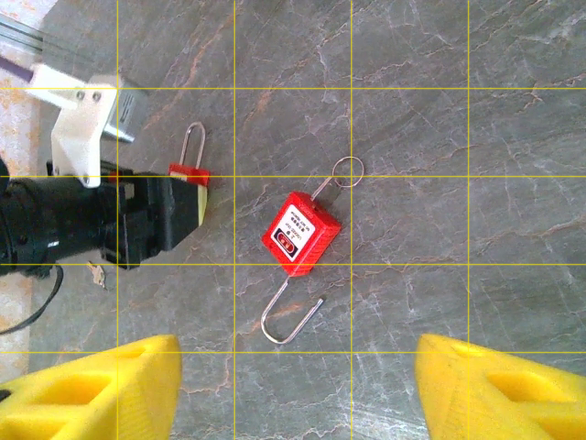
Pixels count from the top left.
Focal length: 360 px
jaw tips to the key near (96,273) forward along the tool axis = 31 centimeters
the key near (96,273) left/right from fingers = left: 26 centimeters
